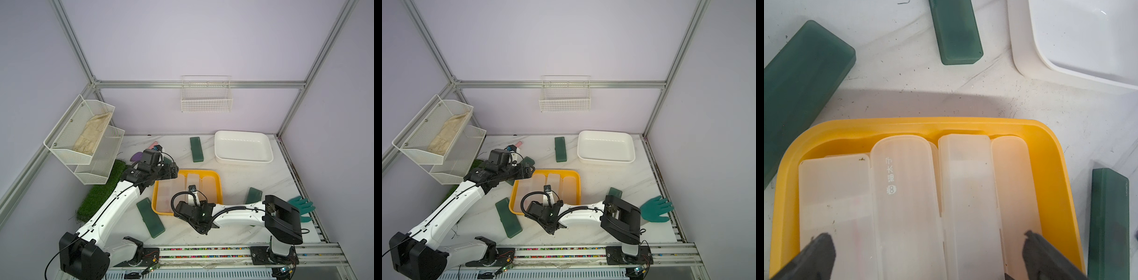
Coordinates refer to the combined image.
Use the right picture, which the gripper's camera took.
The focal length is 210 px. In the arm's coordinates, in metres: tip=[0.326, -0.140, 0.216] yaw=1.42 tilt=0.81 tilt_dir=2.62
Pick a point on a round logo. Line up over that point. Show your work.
Round logo: pixel (892, 190)
Spot straight below the gripper: (885, 214)
Offset right in the picture: about 0.006 m
Offset up in the picture: about 0.023 m
Picture right, in the arm's axes = (cos(yaw), sin(yaw)) = (cos(1.42), sin(1.42)) = (0.150, 0.989)
Picture up, in the arm's axes = (-sin(yaw), cos(yaw)) = (-0.989, 0.150)
Move = offset right * picture right + offset up * picture up = 0.006 * (0.150, 0.989) + 0.023 * (-0.989, 0.150) = (-0.022, 0.009) m
Goal = tip + move = (0.326, -0.140) + (-0.022, 0.009) = (0.304, -0.131) m
Distance to move = sqrt((-0.022)^2 + 0.009^2) = 0.024 m
Already lined up (within 0.02 m)? 0.024 >= 0.02, so no
